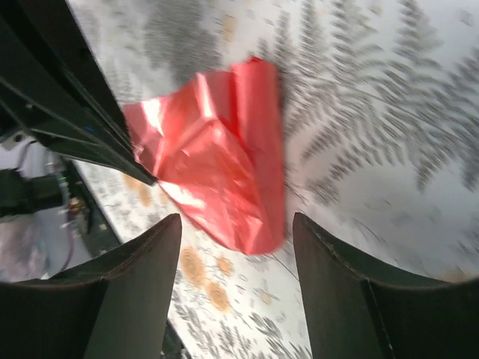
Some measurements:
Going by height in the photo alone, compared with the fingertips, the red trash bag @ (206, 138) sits higher.
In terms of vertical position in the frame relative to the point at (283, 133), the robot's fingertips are further down.
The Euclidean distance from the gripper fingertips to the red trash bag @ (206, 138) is 2 inches.
